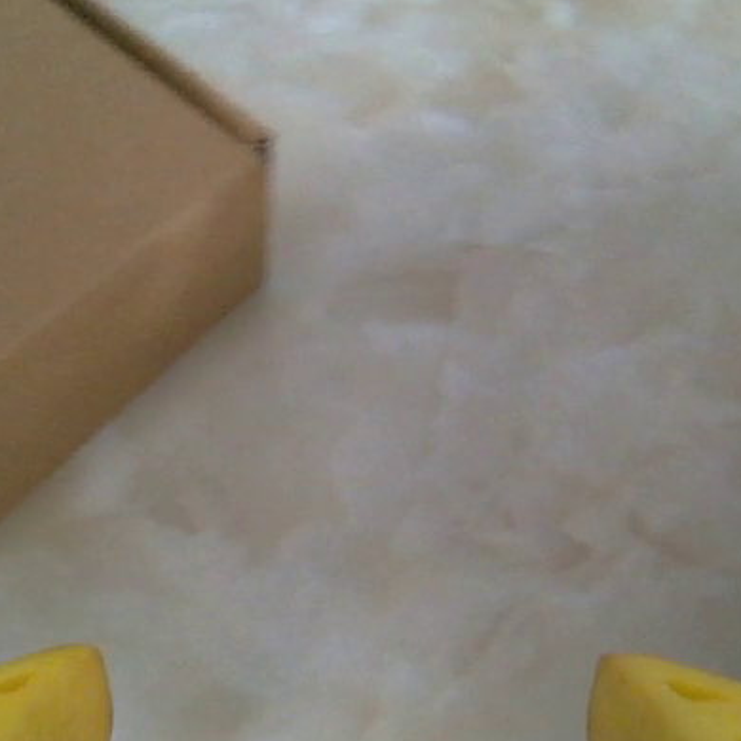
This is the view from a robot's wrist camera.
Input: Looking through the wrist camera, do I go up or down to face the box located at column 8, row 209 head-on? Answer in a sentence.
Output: In this camera frame, the fingers aim at the box located at column 8, row 209 once they move up.
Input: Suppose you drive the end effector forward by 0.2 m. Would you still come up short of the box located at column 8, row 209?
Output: No.
